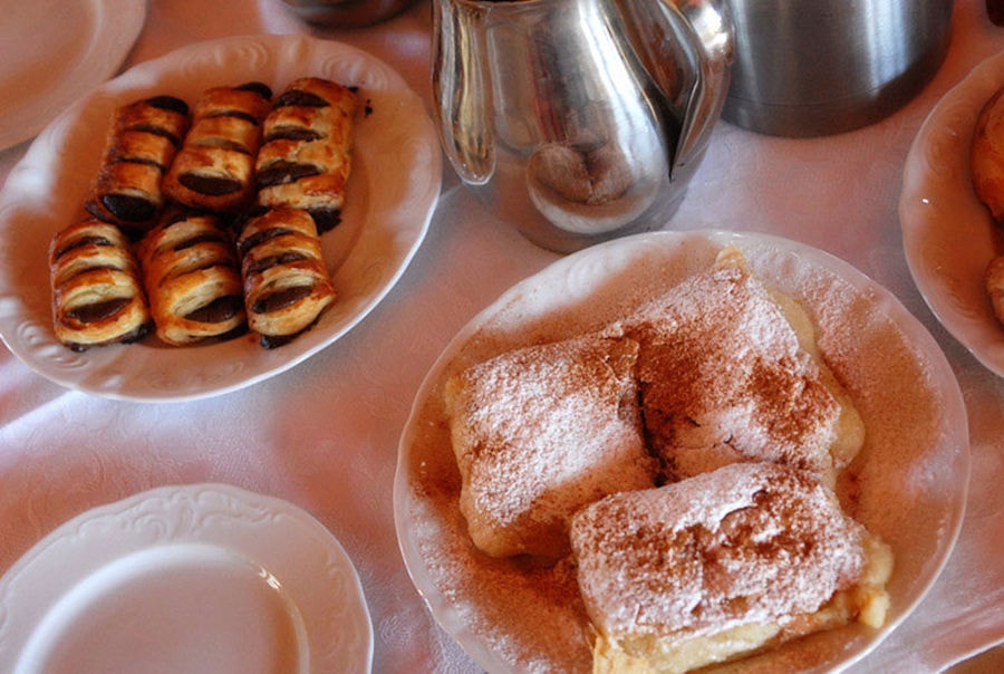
Question: How wide must the gripper open to fit around the baked pastry on far plate located at (x=308, y=150)?
Answer: approx. 42 millimeters

Question: Teleop here, how wide is the dusted pastry slice located at (x=740, y=377) so I can set the jaws?
Answer: approx. 90 millimeters

Question: Measure how far the dusted pastry slice located at (x=740, y=377) and the baked pastry on far plate located at (x=308, y=150) are from each other.
Answer: approx. 254 millimeters

